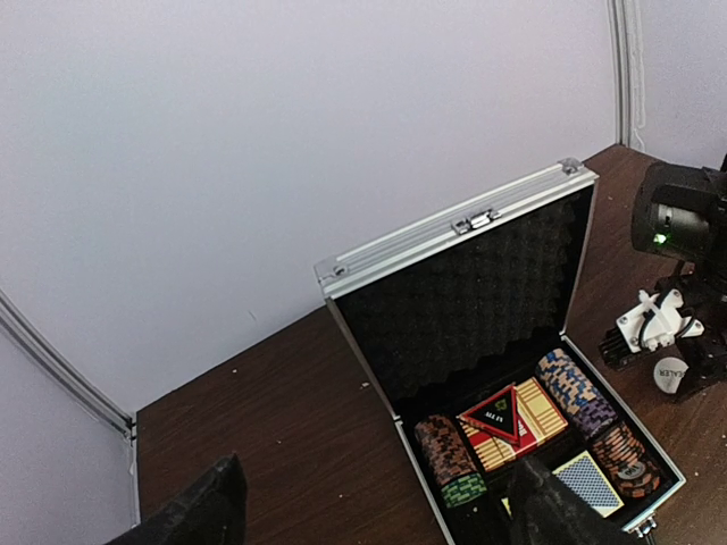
Please report the distance between the lens and the spot at pixel (520, 233). Give it in mm. No need to be exact. Just the number.

255

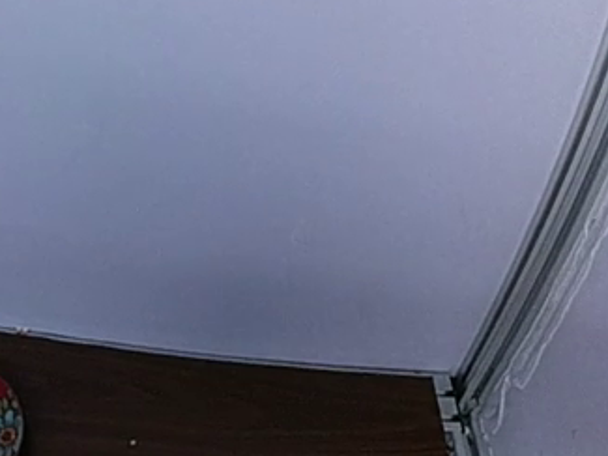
Please report the distance between the lens and the spot at pixel (148, 159). Give it in mm. No need to be exact. Just the number.

452

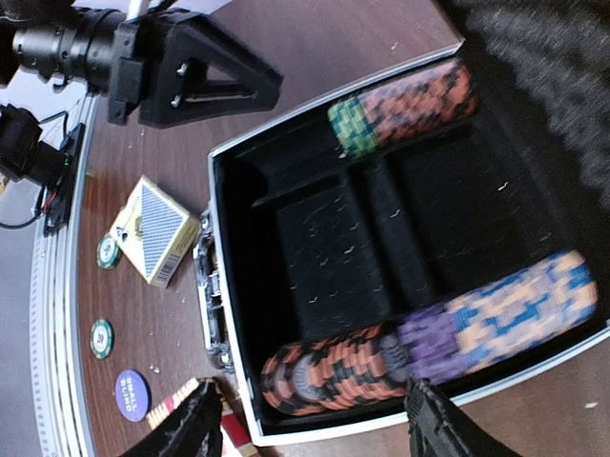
Please report the distance between the lens and the spot at pixel (270, 47). Give it in mm. No need to be exact. Just the number.

313

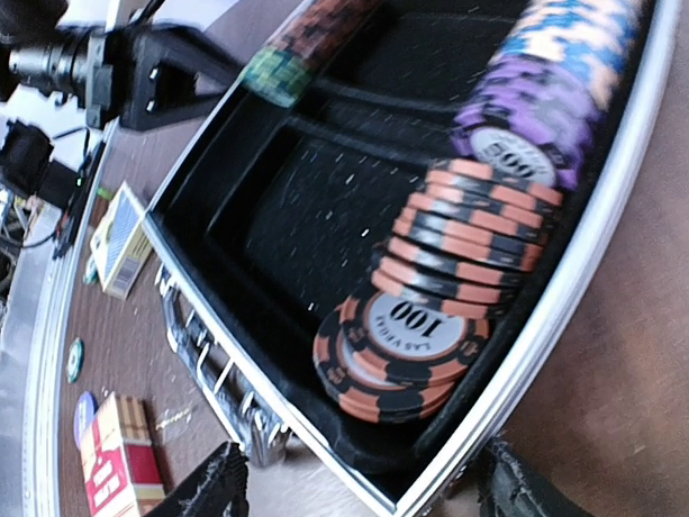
Please report the distance between the lens and the spot at pixel (108, 434). Give it in mm. No need to be exact. Just the number.

172

